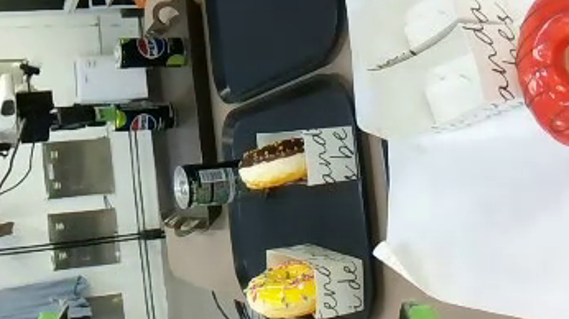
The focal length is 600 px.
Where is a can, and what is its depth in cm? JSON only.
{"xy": [134, 51], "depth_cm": 97.1}
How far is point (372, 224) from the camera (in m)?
0.550
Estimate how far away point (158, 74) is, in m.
1.169
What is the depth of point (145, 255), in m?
4.916
